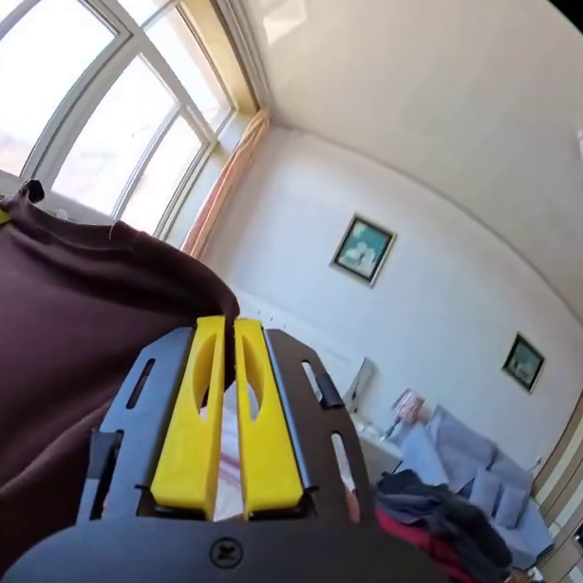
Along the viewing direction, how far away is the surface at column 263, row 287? The camera is 257.0 cm from the surface at column 263, row 287.
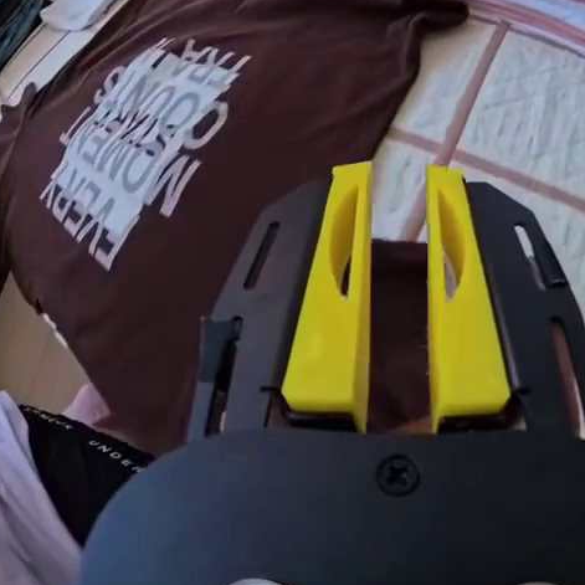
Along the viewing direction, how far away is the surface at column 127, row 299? The camera is 30.4 cm from the surface at column 127, row 299.
